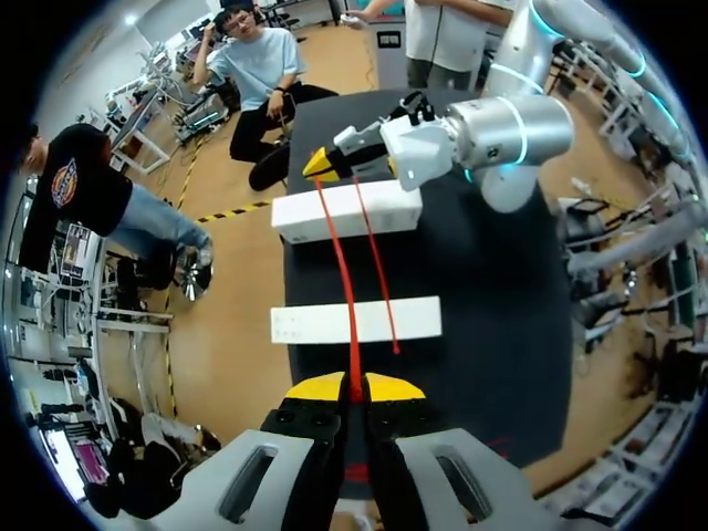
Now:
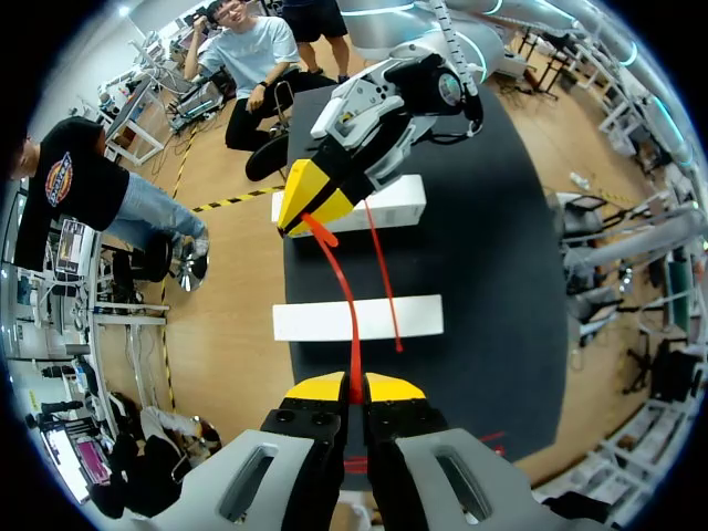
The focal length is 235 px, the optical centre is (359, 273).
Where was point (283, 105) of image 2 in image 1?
[287, 117]
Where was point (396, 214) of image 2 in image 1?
[394, 218]
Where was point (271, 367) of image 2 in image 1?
[273, 377]
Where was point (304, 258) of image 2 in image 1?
[303, 262]
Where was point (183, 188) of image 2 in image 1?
[188, 199]
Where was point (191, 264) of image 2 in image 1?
[196, 274]
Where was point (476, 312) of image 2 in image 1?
[476, 315]
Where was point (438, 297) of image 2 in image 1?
[436, 298]
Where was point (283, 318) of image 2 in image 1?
[281, 320]
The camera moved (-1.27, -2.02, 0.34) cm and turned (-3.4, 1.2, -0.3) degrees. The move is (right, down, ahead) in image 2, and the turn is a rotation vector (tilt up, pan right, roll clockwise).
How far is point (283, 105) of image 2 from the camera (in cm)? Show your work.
In image 1: (287, 117)
Lens distortion: too large to triangulate
Depth by eye ≈ 106.7 cm
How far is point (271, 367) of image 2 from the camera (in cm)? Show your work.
In image 1: (273, 377)
Lens distortion: too large to triangulate
Depth by eye ≈ 123.4 cm
